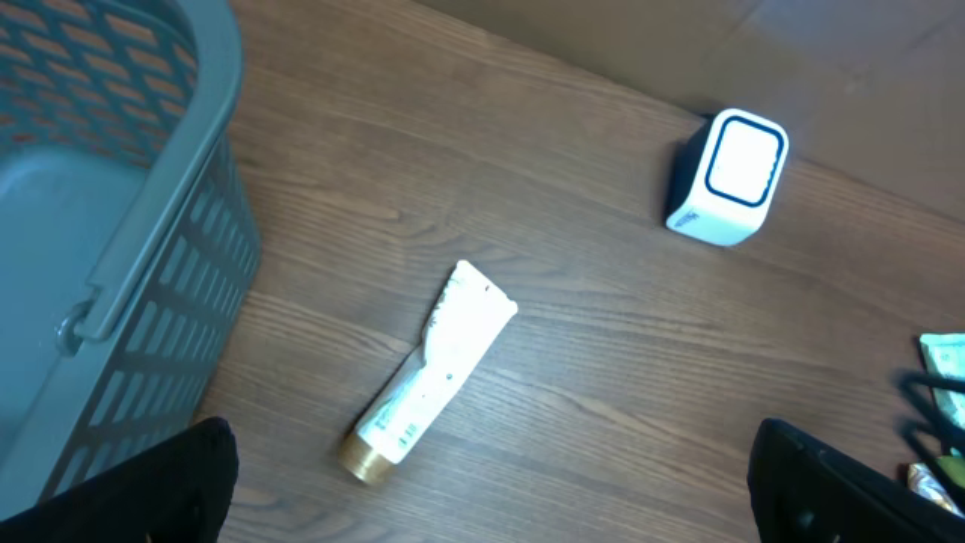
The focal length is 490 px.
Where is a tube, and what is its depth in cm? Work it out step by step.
Location: (474, 311)
Endpoints: (351, 471), (491, 281)
Span in pixels = √((491 - 351)² + (471 - 281)²) = 236 px
Actual span ≈ 20.8 cm
Distance from the camera = focal length × actual span / span in pixels = 490 × 20.8 / 236 = 43.2 cm
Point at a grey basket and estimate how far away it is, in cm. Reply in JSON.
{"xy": [131, 246], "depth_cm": 19.4}
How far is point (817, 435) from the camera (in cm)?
53.2
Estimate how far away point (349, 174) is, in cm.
50.1
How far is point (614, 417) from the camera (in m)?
0.494
